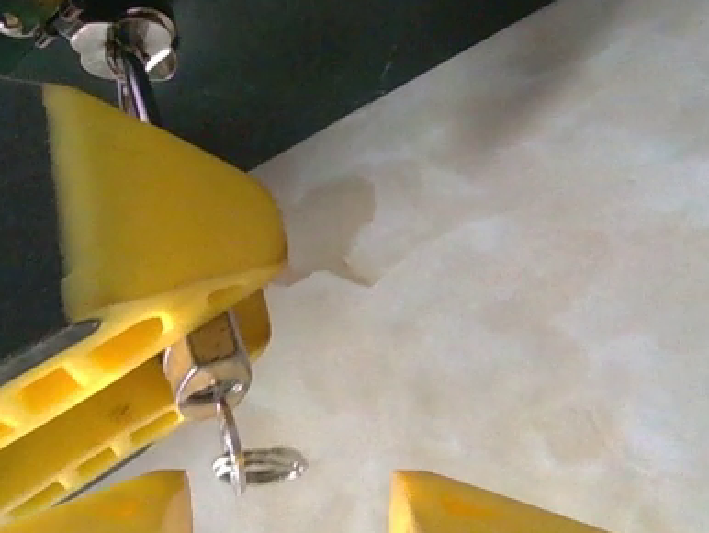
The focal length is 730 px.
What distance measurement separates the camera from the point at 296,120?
0.177m

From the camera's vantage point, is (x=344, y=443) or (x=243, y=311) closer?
(x=243, y=311)

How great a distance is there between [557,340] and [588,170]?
31 millimetres

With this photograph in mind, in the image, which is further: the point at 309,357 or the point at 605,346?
the point at 309,357

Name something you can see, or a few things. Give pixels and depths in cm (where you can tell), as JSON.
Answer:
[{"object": "key", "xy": [213, 379], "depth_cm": 11.2}, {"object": "thin ring", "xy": [261, 471]}, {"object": "table", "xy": [618, 247], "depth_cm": 12.5}]

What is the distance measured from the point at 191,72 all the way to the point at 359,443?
0.283 feet

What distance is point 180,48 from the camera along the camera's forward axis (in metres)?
0.144

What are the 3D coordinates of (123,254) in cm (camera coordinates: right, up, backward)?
(-2.9, 0.1, -8.8)

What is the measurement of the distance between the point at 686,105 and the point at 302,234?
8.9cm

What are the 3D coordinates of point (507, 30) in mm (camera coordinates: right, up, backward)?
(32, 49, -152)

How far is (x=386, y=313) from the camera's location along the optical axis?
154 mm

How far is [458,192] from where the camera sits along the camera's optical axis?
0.150m

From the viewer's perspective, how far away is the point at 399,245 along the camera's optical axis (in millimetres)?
157

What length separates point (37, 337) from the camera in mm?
80

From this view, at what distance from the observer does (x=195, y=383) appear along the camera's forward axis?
11.1cm

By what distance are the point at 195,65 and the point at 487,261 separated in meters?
0.073

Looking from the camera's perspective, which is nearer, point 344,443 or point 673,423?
point 673,423

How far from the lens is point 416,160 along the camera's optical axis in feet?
0.524
